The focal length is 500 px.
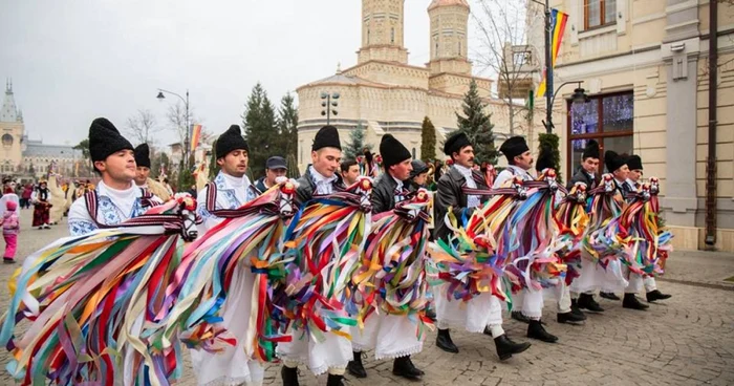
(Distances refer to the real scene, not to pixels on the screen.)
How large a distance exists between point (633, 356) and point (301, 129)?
51.8 metres

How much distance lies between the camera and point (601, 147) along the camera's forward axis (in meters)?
15.1

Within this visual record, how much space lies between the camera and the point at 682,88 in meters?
13.0

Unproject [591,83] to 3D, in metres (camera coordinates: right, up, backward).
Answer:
(6.71, 3.27, -14.97)

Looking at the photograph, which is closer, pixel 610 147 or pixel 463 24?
pixel 610 147

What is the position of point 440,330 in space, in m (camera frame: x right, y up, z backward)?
(0.83, -1.55, -5.64)

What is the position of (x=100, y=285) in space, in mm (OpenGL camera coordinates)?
(-1600, -556, -3008)

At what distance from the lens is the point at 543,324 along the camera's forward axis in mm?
6453

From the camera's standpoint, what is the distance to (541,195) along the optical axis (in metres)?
5.50

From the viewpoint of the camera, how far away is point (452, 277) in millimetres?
5145

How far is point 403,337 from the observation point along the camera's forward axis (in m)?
4.63

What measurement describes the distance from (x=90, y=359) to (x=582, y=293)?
631 cm

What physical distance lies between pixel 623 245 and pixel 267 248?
5124 millimetres

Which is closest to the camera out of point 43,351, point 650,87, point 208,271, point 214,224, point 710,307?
point 43,351

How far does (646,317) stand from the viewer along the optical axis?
6.78 m

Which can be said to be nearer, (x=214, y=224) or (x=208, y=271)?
(x=208, y=271)

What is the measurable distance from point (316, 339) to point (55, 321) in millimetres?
1805

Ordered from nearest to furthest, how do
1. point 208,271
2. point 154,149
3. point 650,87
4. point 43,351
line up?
point 43,351, point 208,271, point 650,87, point 154,149

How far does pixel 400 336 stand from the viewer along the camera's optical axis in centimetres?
462

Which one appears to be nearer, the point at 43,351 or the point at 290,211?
the point at 43,351

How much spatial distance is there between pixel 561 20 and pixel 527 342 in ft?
33.6

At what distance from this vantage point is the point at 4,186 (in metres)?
14.0

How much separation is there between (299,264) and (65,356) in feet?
5.39
